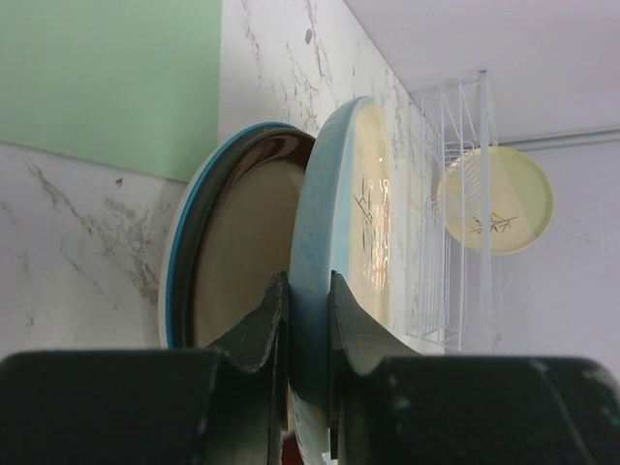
(1) How far off is point x=313, y=64 from whoever took this picture?
A) 10 centimetres
B) 18 centimetres
C) 56 centimetres
D) 32 centimetres
Solution: D
(2) Calculate the distance from point x=397, y=179 to the dark plate at x=232, y=270.
A) 20 centimetres
B) 39 centimetres
Solution: B
(3) Check which of point x=496, y=237 and the dark plate at x=232, y=270 is farther from the camera.
A) the dark plate at x=232, y=270
B) point x=496, y=237
Solution: B
(4) Point x=170, y=50 or point x=165, y=345, which one's closer?
A) point x=170, y=50
B) point x=165, y=345
Solution: B
